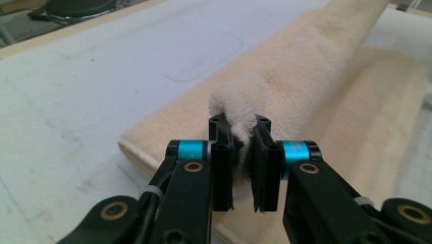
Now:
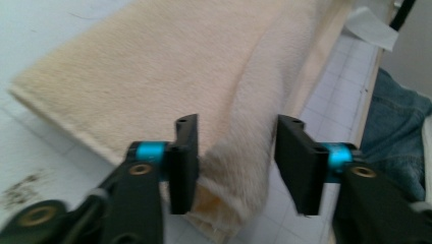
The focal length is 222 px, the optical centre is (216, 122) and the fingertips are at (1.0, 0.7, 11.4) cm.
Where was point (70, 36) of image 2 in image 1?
[165, 96]
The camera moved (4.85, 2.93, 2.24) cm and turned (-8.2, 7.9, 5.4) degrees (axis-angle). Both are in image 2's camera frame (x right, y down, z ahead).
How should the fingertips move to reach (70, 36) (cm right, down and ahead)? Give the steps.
In image 1: (165, 96)
Lens distortion: small
Without the rotation = (165, 96) rotated by (8.2, -7.9, -5.4) degrees = (126, 68)
Parallax in x = 126 − 70 = 56 px
Pixels from centre = 126 − 216 = -90 px
Depth = (focal length × move right − pixels from centre × move ahead) ÷ parallax = (222 × 4.85 − (-90) × 2.24) ÷ 56 = (1076.7 − (-201.6)) ÷ 56 = 1278.3 ÷ 56 = 22.8 cm
Right of the camera ≈ -15.1 cm
Down from the camera ≈ -9.0 cm
Offset = (right, down, depth) − fingertips = (-15.1, -9.0, 22.8) − (1.0, 0.7, 11.4) = (-16.1, -9.7, 11.4) cm
Between the fingers? no
